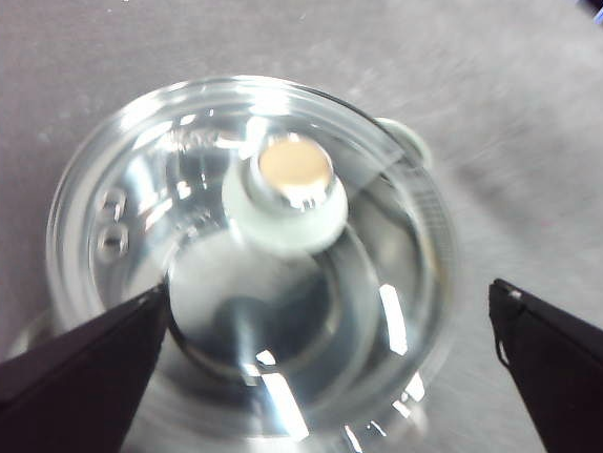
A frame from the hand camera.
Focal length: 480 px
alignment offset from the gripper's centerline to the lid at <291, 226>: left: 2.1 cm, then down: 3.0 cm
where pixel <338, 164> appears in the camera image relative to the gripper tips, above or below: above
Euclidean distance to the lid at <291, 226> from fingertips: 12.5 cm
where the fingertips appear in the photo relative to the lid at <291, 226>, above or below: below
